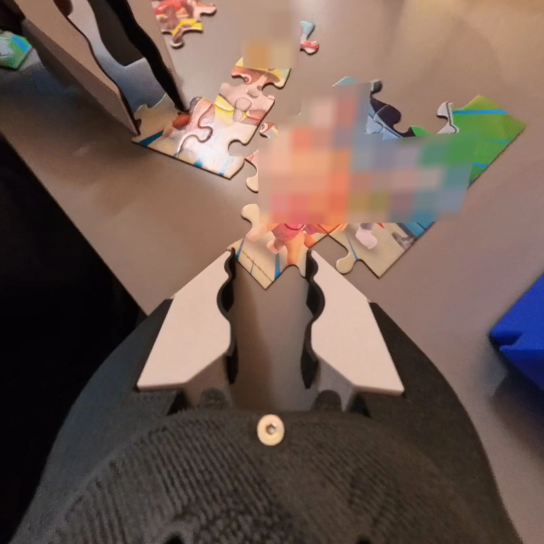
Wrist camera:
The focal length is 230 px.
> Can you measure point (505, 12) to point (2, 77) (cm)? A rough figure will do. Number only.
45
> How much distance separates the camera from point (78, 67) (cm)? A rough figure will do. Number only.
13
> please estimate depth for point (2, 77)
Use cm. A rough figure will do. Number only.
20
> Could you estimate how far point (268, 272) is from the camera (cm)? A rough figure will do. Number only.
15
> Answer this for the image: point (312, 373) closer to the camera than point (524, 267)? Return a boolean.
true
